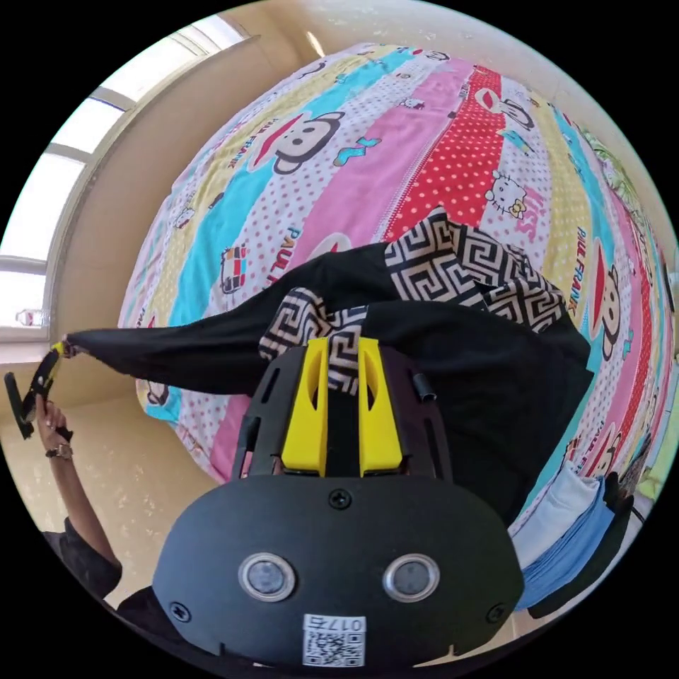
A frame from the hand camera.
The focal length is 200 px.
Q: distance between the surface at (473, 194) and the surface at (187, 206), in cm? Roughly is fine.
52 centimetres.
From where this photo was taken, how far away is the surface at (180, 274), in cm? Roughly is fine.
26 centimetres.
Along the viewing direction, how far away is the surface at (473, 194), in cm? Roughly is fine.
15 centimetres.
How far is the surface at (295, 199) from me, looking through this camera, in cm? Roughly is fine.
22 centimetres.
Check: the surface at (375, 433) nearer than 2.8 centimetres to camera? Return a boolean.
False
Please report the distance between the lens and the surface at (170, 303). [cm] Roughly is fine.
26 centimetres.
